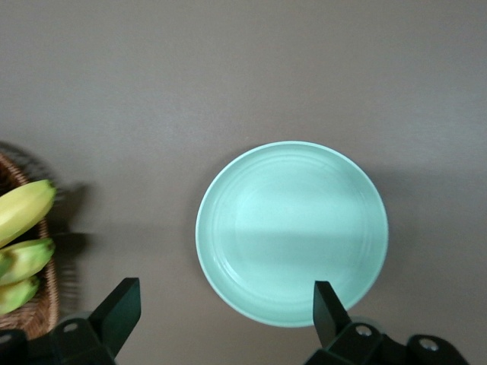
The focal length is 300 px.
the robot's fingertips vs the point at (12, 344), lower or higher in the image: higher
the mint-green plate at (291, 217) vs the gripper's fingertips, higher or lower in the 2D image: higher
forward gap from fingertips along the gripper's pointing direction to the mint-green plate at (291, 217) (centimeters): 16.3
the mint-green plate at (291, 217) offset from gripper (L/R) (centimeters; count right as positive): 6.1
